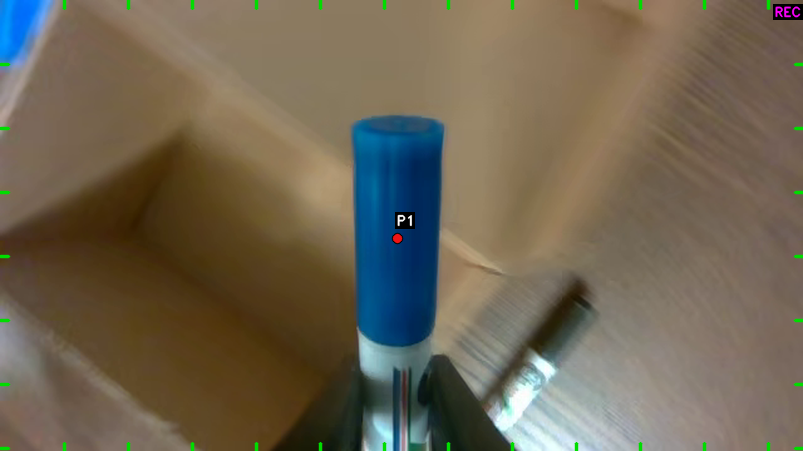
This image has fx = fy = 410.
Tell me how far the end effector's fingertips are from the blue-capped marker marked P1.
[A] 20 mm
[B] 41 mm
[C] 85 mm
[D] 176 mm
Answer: B
